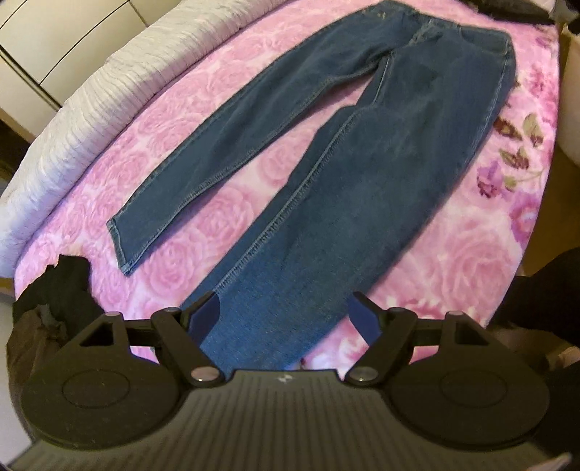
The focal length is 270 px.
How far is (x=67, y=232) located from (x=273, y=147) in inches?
22.03

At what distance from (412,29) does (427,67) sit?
6.02 inches

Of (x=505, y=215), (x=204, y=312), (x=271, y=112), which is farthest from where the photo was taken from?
(x=271, y=112)

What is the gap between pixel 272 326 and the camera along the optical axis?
0.277m

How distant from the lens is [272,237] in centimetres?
31.2

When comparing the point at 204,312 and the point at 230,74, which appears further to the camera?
the point at 230,74

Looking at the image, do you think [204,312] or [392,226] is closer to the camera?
[204,312]

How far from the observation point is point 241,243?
326 mm

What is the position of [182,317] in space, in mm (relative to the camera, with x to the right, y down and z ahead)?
(-42, 31, 95)

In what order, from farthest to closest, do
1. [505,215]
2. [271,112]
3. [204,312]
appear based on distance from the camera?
[271,112] → [505,215] → [204,312]

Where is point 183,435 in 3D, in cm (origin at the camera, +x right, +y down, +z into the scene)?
(-2.2, 4.0, 4.0)

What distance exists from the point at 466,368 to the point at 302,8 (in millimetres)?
861

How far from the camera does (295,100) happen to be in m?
0.392

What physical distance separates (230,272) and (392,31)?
0.531m

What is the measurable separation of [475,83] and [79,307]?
78.0 cm

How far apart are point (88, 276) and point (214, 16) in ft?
2.437

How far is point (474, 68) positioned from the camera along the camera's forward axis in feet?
1.026

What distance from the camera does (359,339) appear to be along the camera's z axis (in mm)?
247

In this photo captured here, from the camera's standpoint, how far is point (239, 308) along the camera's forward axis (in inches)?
11.62

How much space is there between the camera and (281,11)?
1.920ft

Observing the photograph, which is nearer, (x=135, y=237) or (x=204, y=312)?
(x=204, y=312)

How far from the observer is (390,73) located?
34.1 cm

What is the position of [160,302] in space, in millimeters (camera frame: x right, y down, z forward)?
(-185, 92, 343)
